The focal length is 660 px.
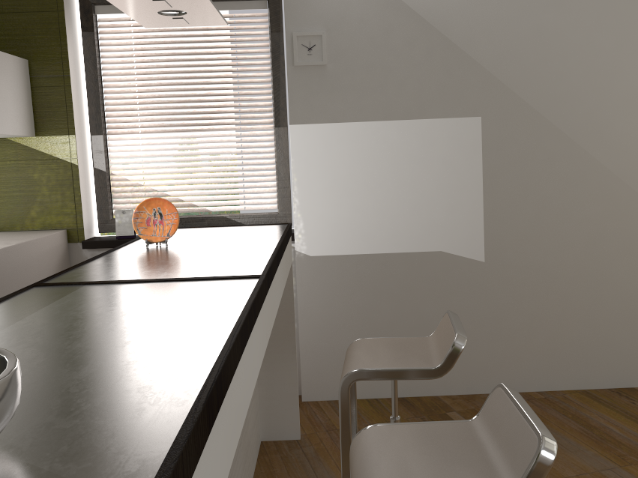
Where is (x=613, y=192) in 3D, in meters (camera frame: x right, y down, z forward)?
(1.72, -0.27, 3.82)

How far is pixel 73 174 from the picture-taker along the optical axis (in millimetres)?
3946

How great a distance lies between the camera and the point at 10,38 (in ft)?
12.6

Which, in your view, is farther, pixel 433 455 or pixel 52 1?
pixel 52 1

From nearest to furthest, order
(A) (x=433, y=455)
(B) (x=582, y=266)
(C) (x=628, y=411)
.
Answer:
(A) (x=433, y=455)
(C) (x=628, y=411)
(B) (x=582, y=266)

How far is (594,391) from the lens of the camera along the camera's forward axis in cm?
394

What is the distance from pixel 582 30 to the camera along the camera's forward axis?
3.71 meters

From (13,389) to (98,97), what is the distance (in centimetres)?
358

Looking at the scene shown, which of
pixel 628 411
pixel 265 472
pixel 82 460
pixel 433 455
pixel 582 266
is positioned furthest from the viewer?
pixel 582 266

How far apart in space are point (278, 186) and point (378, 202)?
25.8 inches

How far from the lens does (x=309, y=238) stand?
387 cm

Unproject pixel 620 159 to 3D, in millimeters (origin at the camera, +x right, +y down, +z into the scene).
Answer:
(1744, -462, 3801)

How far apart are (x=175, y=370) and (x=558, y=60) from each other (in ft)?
10.9

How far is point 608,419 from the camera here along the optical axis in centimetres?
352

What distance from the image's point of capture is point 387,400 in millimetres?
3949

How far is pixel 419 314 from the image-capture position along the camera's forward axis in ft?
12.9

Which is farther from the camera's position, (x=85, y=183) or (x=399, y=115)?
(x=85, y=183)

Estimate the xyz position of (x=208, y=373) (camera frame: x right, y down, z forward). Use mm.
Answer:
(-174, 213, 1054)

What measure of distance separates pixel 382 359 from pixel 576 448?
58.0 inches

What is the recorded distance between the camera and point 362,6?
3.71 m

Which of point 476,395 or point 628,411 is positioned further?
point 476,395

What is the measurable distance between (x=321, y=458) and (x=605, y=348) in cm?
190

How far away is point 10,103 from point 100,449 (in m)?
3.29
